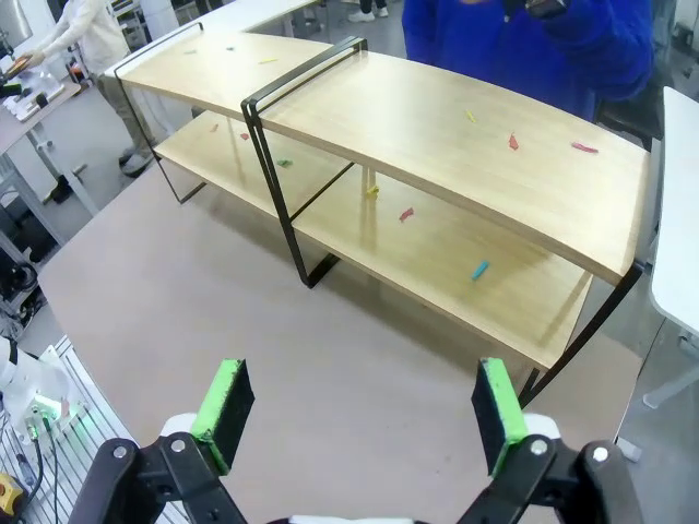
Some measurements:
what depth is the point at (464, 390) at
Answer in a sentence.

The estimated depth of the point at (464, 390) from the camera is 54.9 cm.

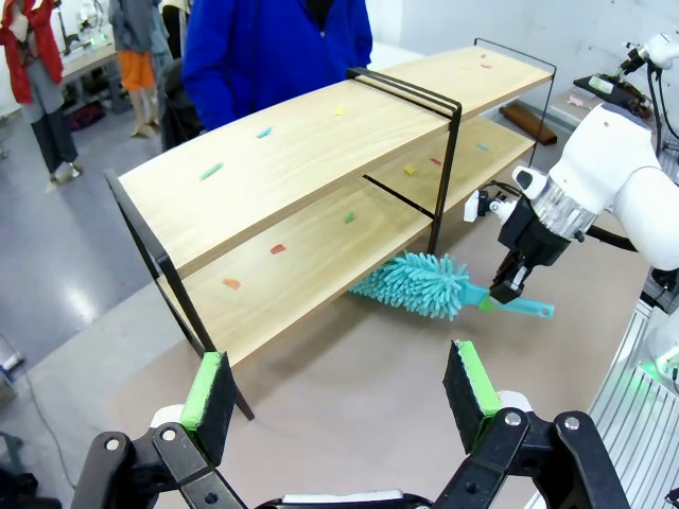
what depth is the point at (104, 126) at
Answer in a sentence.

The estimated depth of the point at (104, 126) from the camera is 319.8 cm.

